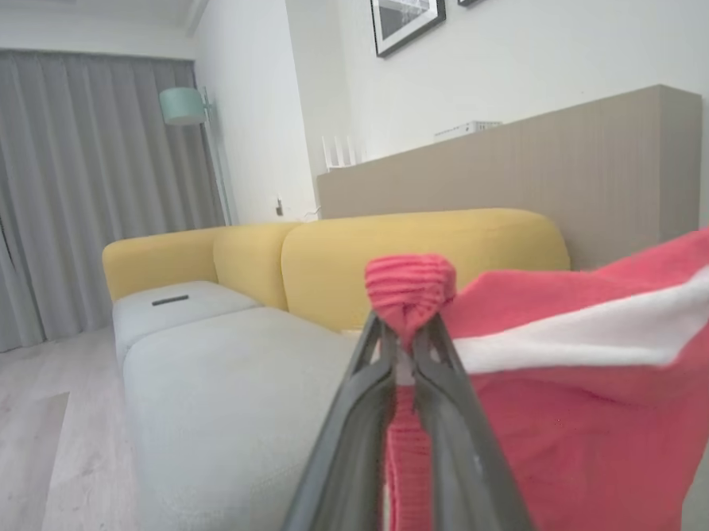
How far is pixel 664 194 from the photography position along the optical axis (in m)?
0.710

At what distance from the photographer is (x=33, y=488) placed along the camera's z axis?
1.210m

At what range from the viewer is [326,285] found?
1.332m

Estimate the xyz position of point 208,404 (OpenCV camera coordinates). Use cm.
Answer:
(-29.2, 28.2, 80.8)

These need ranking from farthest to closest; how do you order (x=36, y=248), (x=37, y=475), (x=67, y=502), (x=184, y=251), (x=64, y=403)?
1. (x=36, y=248)
2. (x=184, y=251)
3. (x=64, y=403)
4. (x=37, y=475)
5. (x=67, y=502)

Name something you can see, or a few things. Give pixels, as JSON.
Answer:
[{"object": "garment", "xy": [608, 421]}]

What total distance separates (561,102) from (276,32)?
59.75 inches

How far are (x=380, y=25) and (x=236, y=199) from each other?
1859mm

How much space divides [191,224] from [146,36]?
1.497 metres

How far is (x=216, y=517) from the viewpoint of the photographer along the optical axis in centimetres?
54.5

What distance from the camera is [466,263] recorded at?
0.769 meters

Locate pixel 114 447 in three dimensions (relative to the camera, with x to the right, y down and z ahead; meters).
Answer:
(-0.814, 0.622, 1.375)

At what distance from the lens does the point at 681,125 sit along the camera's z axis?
29.09 inches

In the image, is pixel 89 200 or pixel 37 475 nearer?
pixel 37 475

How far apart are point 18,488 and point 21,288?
2.273m

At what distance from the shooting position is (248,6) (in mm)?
2258

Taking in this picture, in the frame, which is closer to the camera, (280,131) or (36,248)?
(280,131)

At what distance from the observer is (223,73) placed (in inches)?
112.31
